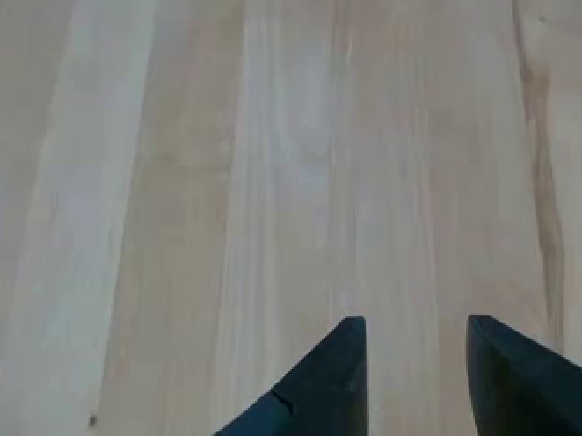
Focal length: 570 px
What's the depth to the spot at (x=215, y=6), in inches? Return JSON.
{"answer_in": 12.2}
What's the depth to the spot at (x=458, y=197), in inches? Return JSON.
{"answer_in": 9.8}
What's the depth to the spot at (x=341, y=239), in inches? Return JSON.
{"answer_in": 9.9}
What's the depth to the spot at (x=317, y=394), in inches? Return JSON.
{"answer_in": 2.9}
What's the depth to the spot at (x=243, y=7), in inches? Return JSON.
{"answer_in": 12.1}
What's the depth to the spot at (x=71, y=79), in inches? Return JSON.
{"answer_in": 12.0}
